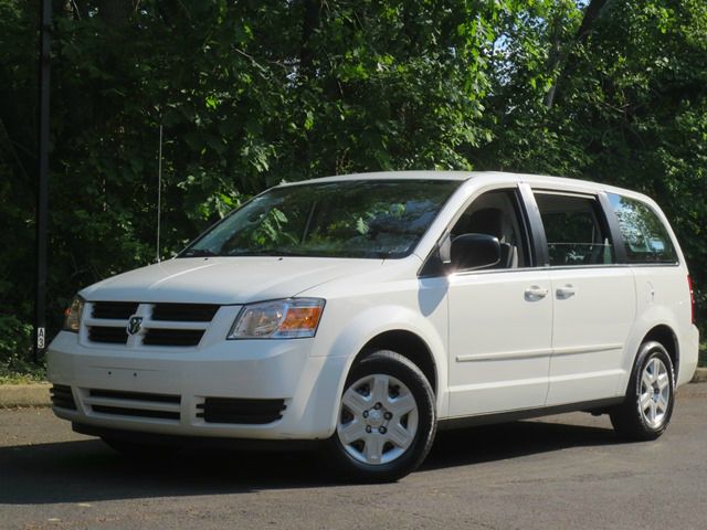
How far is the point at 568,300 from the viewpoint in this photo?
823cm

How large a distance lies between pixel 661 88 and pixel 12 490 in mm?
15958

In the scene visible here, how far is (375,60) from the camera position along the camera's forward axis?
45.3ft

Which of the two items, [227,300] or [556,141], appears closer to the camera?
[227,300]

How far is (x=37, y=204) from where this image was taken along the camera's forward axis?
484 inches

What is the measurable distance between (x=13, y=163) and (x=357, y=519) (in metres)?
9.02

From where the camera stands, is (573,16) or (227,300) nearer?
(227,300)

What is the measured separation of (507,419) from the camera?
7.84 meters

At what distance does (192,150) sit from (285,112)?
43.4 inches

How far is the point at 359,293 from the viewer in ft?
22.2

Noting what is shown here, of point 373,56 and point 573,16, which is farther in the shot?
point 573,16

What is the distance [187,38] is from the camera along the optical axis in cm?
1306

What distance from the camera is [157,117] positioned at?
1344 centimetres

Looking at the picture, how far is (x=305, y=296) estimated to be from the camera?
21.5ft

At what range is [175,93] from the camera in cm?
1329

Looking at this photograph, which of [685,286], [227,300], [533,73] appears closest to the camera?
[227,300]

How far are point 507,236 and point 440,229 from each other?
33.2 inches

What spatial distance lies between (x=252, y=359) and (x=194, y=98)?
7.35 meters

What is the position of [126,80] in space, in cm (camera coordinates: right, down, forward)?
(-235, -191, 1341)

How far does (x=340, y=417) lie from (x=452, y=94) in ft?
26.9

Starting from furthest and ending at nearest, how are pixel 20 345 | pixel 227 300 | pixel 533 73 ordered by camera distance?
pixel 533 73 → pixel 20 345 → pixel 227 300

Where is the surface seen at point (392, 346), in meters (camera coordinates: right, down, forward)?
(0.21, 0.44, 7.11)

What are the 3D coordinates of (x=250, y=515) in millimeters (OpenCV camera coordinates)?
(-471, 1141, 5918)
